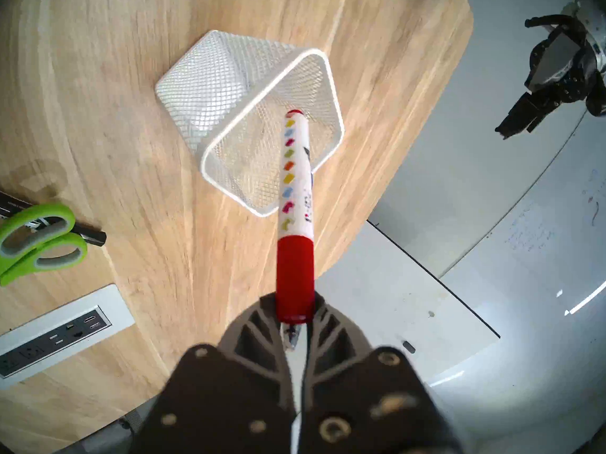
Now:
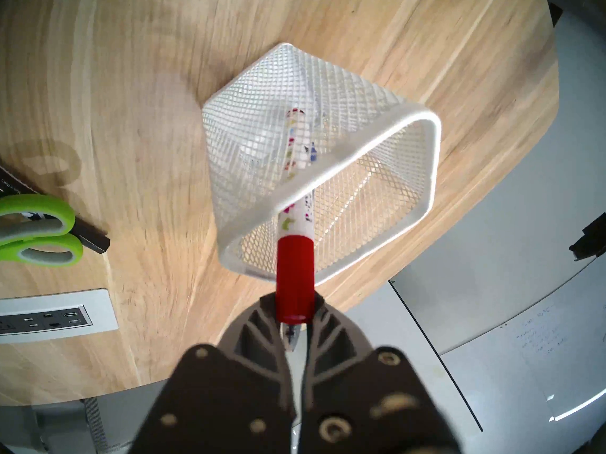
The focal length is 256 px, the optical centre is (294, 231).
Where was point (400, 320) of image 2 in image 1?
[393, 258]
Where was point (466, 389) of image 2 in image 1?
[472, 302]
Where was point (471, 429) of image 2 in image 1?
[488, 338]
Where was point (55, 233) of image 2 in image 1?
[62, 232]
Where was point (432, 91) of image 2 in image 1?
[334, 34]
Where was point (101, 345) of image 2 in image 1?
[124, 346]
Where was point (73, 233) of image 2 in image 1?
[75, 232]
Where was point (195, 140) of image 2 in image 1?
[150, 128]
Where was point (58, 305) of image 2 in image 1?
[77, 312]
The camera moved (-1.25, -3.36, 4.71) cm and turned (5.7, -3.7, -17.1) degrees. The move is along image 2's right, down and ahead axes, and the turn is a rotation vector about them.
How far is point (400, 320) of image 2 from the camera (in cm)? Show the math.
Same point in image 1: (393, 258)
Lens distortion: small
Without the rotation = (393, 258) rotated by (-5.7, 3.7, 17.1) degrees = (398, 317)
Disparity in y = 317 - 320 = -3 px, too small to triangulate
Estimated depth ≈ 196.8 cm
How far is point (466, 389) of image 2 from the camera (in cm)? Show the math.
Same point in image 1: (472, 302)
Lens distortion: too large to triangulate
Estimated depth ≈ 175.3 cm
